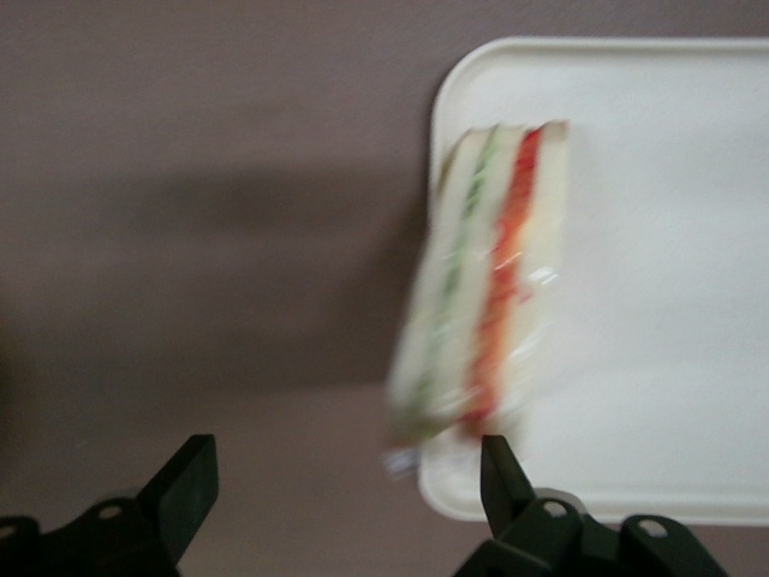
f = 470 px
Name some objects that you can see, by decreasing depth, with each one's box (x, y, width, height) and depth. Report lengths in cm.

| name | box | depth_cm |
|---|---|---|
| white tray | [430, 38, 339, 487] | 27.2 |
| wrapped sandwich | [388, 123, 179, 324] | 15.4 |

